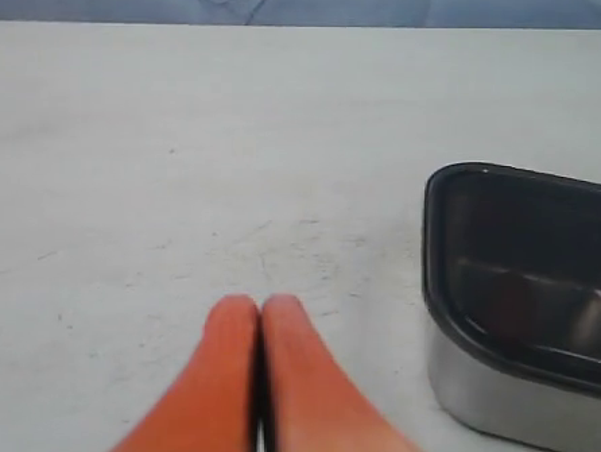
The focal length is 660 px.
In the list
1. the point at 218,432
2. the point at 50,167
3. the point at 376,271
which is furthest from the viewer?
the point at 50,167

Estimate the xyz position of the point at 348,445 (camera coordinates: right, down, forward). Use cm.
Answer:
(0.5, 2.4, 7.5)

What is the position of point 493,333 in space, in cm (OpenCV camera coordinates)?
(8.3, 4.6, 29.9)

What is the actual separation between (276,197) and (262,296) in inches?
3.71

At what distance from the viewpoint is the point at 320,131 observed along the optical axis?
1.743 feet

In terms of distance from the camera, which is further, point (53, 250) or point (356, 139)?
point (356, 139)

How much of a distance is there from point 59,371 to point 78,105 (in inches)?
10.19

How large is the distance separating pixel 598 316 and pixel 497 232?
70mm

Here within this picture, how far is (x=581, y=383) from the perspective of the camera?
0.283m

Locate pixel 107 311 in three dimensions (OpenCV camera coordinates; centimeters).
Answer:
(-10.4, 4.6, 35.6)

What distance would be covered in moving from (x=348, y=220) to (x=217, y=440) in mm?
375

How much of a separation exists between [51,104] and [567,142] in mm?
425

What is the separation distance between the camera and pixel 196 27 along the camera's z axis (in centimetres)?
66.0

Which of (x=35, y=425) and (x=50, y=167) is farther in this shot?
(x=50, y=167)

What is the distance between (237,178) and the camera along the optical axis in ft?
1.527

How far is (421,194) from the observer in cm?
48.3

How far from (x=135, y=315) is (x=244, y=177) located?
147mm

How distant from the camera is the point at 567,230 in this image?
1.348 feet

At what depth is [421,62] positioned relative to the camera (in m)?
0.661

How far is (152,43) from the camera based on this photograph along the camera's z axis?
0.617 meters

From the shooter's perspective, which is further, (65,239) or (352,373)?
(65,239)

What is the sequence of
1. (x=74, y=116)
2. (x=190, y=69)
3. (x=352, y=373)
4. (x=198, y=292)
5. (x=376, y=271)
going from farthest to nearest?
(x=190, y=69) > (x=74, y=116) > (x=376, y=271) > (x=198, y=292) > (x=352, y=373)

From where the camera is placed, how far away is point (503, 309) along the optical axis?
0.399m
